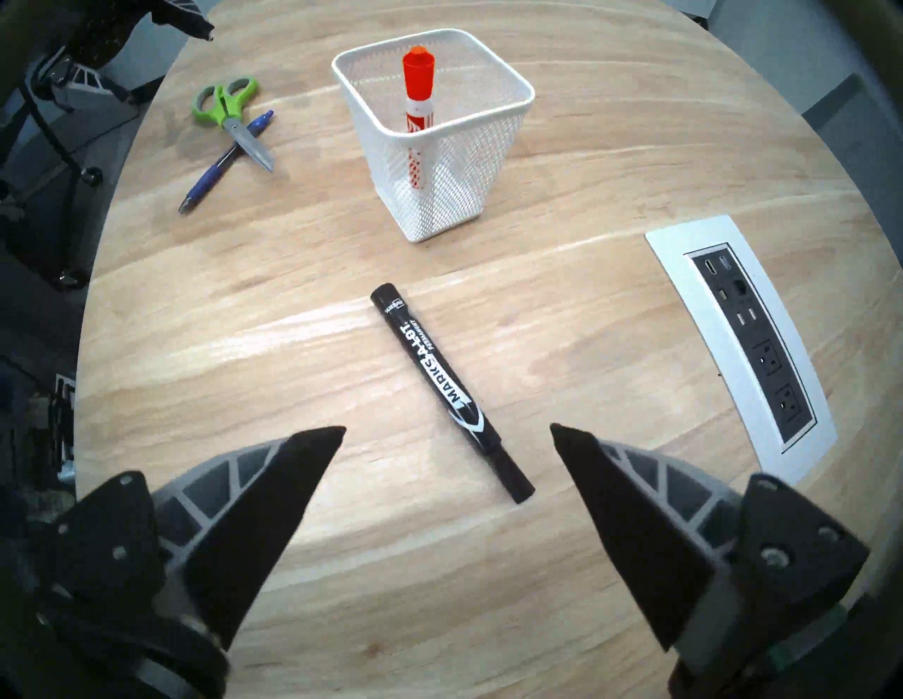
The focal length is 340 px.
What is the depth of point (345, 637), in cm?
17.4
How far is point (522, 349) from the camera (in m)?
0.243
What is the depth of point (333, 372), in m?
0.230
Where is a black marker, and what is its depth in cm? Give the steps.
Position in the image: (442, 385)
Endpoints: (377, 287), (527, 500)
Apparent span = √((527 - 377)² + (500 - 287)²) = 261 px
Actual span ≈ 16.5 cm
Distance from the camera = focal length · actual span / apparent span = 340 · 16.5 / 261 = 21.5 cm
